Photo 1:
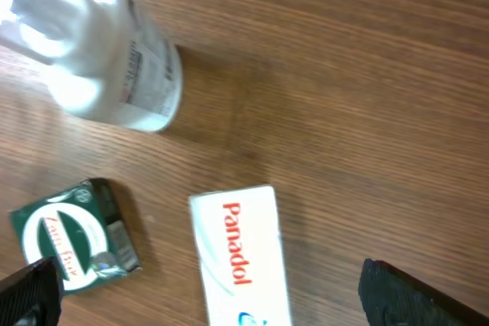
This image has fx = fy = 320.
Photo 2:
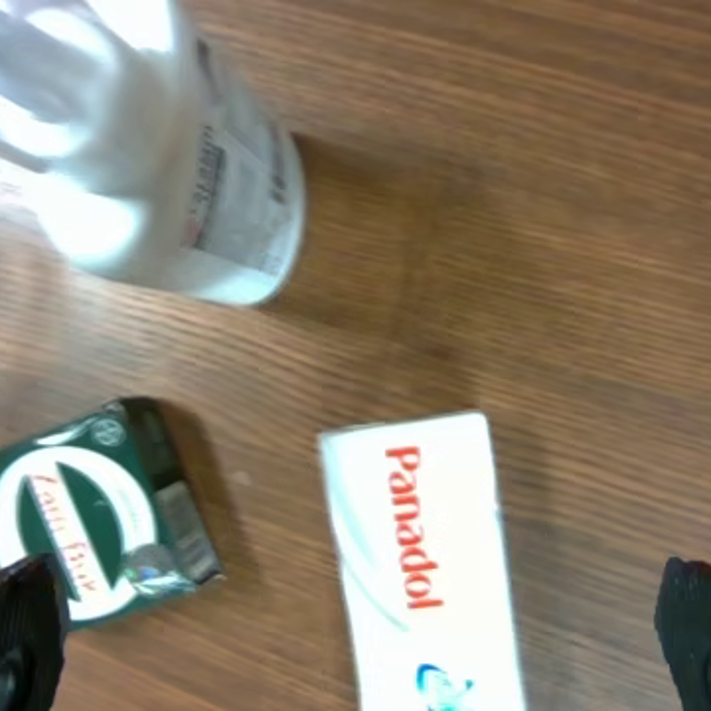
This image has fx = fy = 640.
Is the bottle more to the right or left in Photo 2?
left
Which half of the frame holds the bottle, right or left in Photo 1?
left
